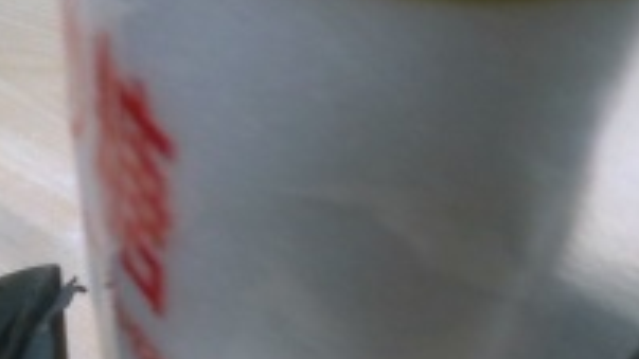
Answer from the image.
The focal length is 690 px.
**Out of point (4, 204) and point (14, 61), which is closer in?**
point (4, 204)

**Out of point (67, 173) and point (23, 36), which is closer in?**
point (67, 173)

**Out of point (20, 52) and point (42, 230), which is closer in?**
point (42, 230)

**Between point (23, 36) and point (67, 173), how far is it? I need it in centimeters. Just the number.**
15

**how far away is point (20, 52) from point (14, 61)
I need it in centimeters. Just the number.**
1

